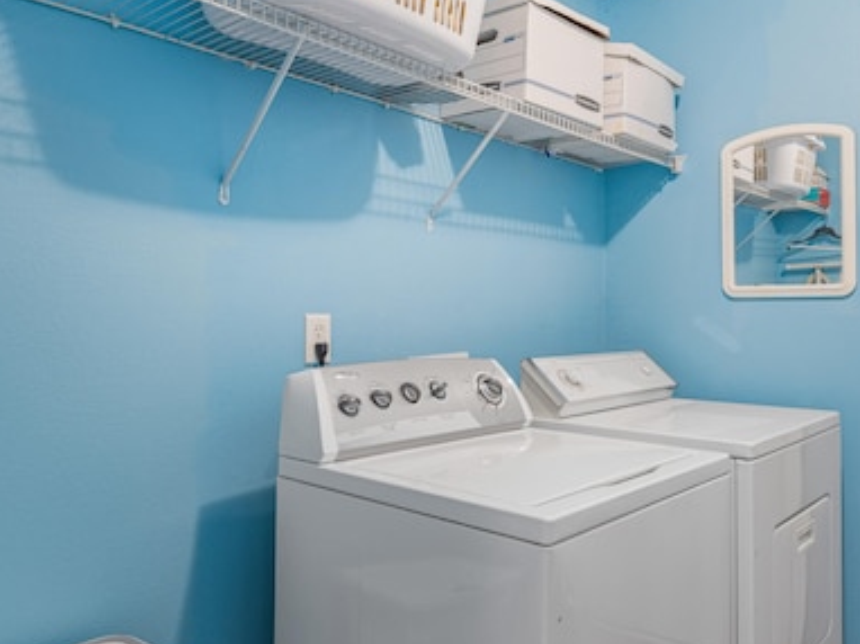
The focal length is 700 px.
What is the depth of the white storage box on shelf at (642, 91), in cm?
231.1
